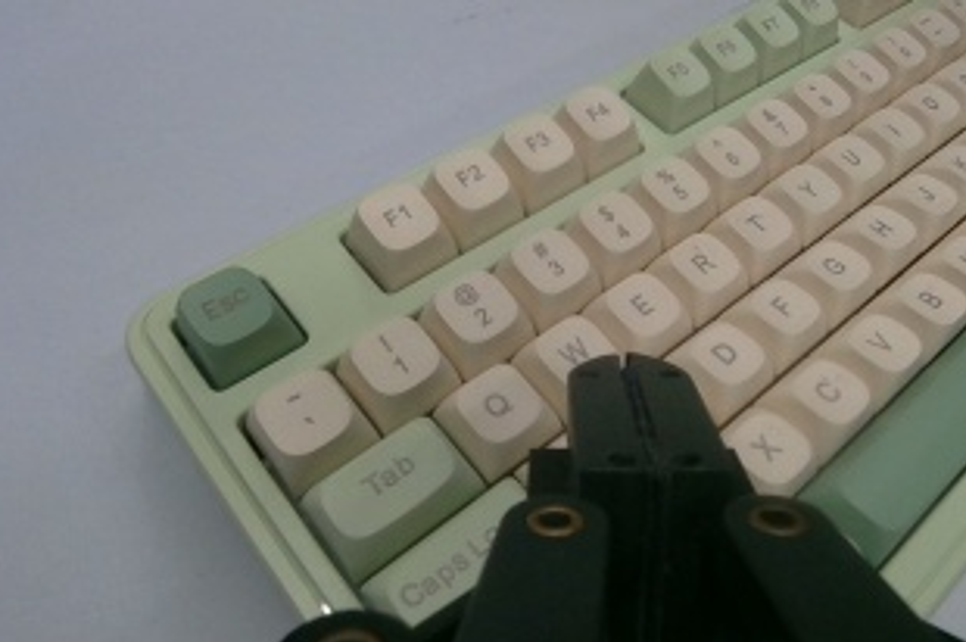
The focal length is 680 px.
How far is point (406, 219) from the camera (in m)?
0.140
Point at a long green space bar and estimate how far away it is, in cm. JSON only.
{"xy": [889, 475], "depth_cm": 12.5}
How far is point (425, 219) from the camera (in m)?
0.141
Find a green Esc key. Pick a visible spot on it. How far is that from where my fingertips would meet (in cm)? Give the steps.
Where the fingertips would meet: at (609, 419), depth ≈ 11.4 cm
Green Esc key: at (238, 328), depth ≈ 12.4 cm
Forward = object depth − fingertip depth = 12.4 − 11.4 = 1.0 cm
Right of the fingertips ≈ -6.7 cm
Down from the fingertips ≈ -1.6 cm
Distance = √(forward² + right² + down²) = √(1.0² + (-6.7)² + (-1.6)²) = 7.0 cm
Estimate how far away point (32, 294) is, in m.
0.172
